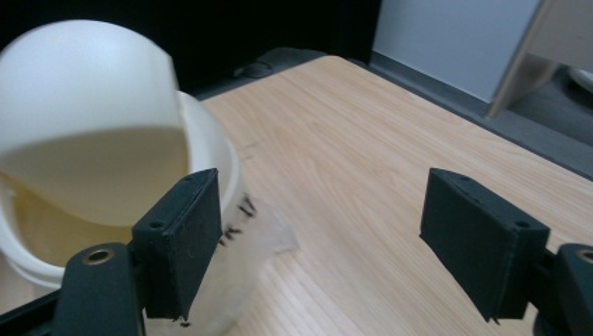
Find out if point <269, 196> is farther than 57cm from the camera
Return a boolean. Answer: False
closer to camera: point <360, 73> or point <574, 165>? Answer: point <360, 73>
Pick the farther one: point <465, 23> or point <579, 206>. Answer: point <465, 23>
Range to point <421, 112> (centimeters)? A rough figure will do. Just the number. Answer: 47
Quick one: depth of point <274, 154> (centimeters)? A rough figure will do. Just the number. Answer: 41
